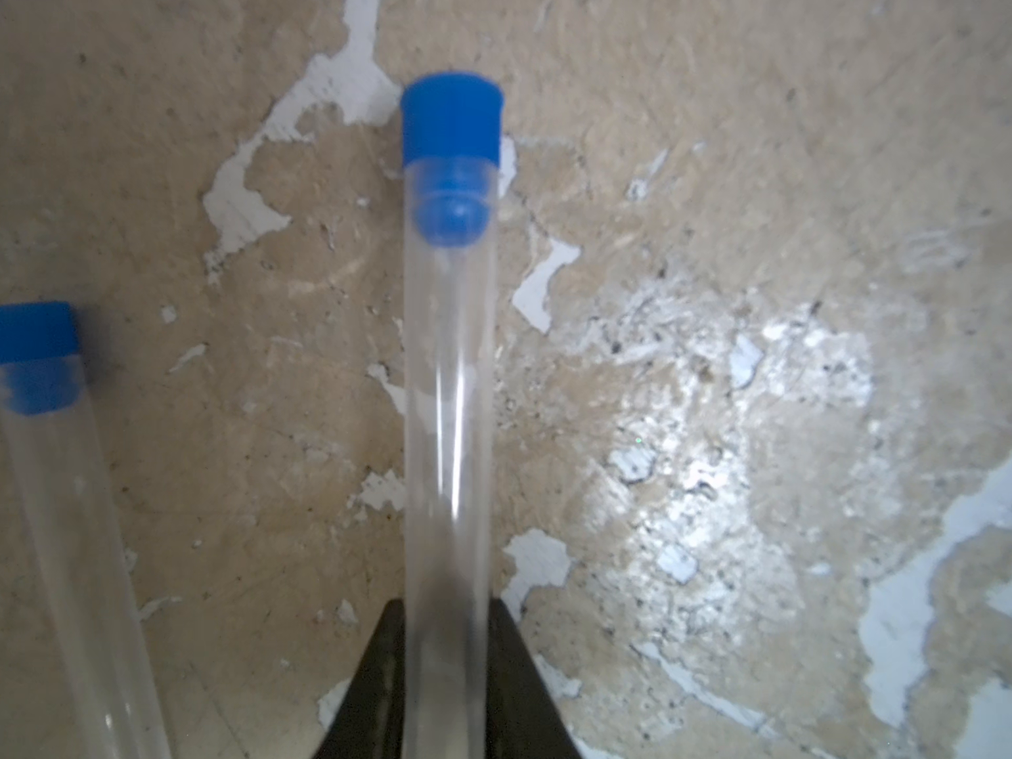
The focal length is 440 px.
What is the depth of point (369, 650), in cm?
7.9
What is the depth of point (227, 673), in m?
0.108
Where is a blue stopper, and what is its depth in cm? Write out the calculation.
Location: (22, 335)
Endpoints: (17, 304), (39, 414)
Apparent span = sqrt((39 - 17)**2 + (414 - 304)**2) = 112 px
Physical span ~ 2.1 cm
Depth = focal length * physical span / apparent span = 440 * 2.1 / 112 = 8.2 cm
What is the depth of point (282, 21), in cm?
8.3
